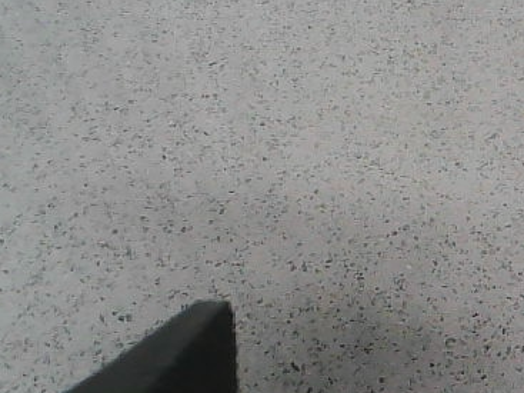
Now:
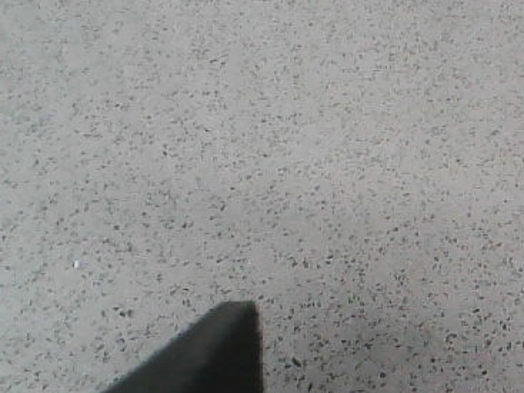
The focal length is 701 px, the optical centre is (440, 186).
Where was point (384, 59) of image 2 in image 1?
[384, 62]
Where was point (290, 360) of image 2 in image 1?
[289, 365]
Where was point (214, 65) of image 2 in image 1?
[214, 68]
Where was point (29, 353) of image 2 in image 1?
[27, 358]
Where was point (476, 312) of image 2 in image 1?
[475, 316]
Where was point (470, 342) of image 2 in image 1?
[469, 346]
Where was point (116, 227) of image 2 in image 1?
[115, 231]
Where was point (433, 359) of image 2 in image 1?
[432, 363]
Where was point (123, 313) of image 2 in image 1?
[121, 318]
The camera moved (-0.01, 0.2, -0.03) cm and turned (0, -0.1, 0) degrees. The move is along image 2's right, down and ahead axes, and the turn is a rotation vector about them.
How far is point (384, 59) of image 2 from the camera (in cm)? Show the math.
In image 1: (384, 62)
Lens distortion: small
Corrected for the turn = (384, 62) rotated by (0, 0.1, 0) degrees = (385, 62)
Disparity in y = 62 − 59 = 3 px, too small to triangulate
Depth by eye ≈ 42.7 cm
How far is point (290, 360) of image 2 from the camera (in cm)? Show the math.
In image 1: (289, 365)
Lens distortion: small
Corrected for the turn = (289, 365) rotated by (0, 0.1, 0) degrees = (290, 365)
Disparity in y = 365 − 360 = 5 px, too small to triangulate
Depth by eye ≈ 32.1 cm
